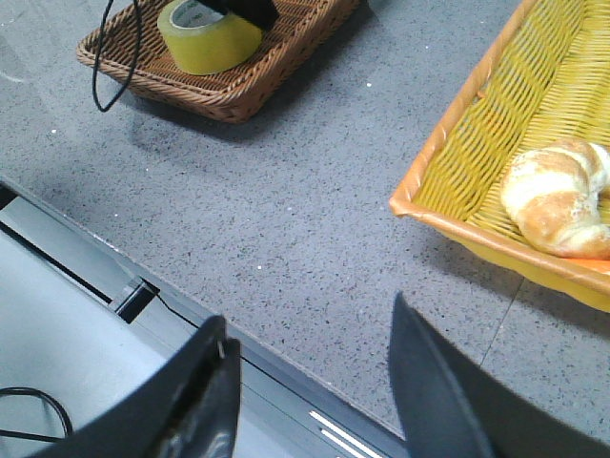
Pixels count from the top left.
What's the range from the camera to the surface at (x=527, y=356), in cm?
30.2

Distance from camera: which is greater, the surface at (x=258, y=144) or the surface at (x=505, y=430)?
surface at (x=258, y=144)

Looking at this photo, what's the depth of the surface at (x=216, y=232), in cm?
41.4

